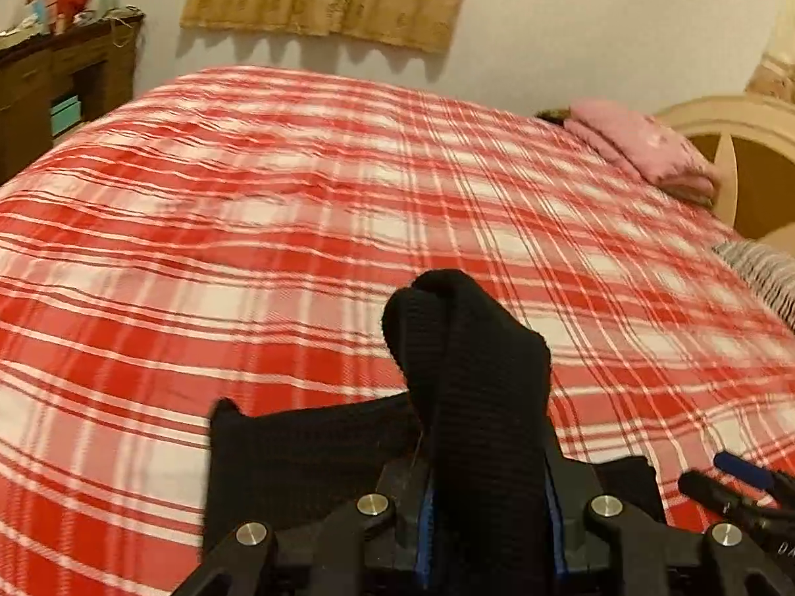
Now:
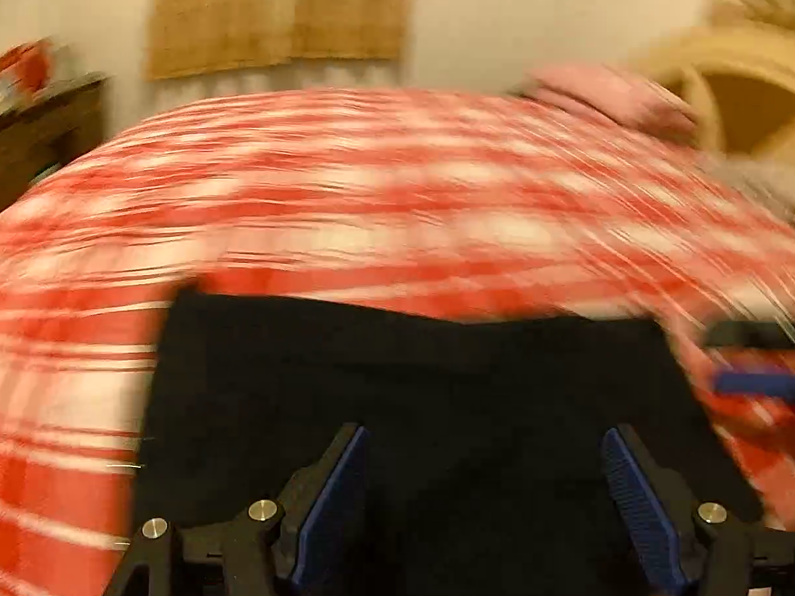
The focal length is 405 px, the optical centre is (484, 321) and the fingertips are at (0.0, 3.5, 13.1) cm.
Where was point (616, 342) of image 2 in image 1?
[618, 482]
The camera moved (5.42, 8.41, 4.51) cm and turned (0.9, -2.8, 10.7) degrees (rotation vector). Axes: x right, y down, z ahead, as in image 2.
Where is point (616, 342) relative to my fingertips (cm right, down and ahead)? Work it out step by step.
Match in image 1: (618, 482)
Lens distortion: too large to triangulate
Estimated depth ≈ 23.5 cm
Right of the camera ≈ 8.0 cm
Down from the camera ≈ 1.3 cm
Offset = (right, down, depth) − fingertips = (8.0, 1.3, 23.5) − (0.0, 3.5, 13.1) = (8.0, -2.2, 10.4) cm
Would closing now pinch that exact spot? no
